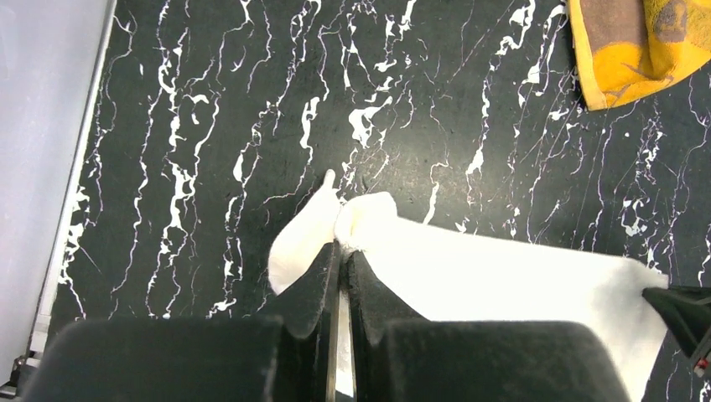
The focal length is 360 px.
The camera is separated from the point at [313, 46] by 358 millimetres.
The point at [433, 178] is at a depth of 372 millimetres.
A straight line from the point at [433, 178] to the point at [32, 327] would be 431 millimetres long.
The camera is separated from the point at [351, 90] by 362 millimetres.
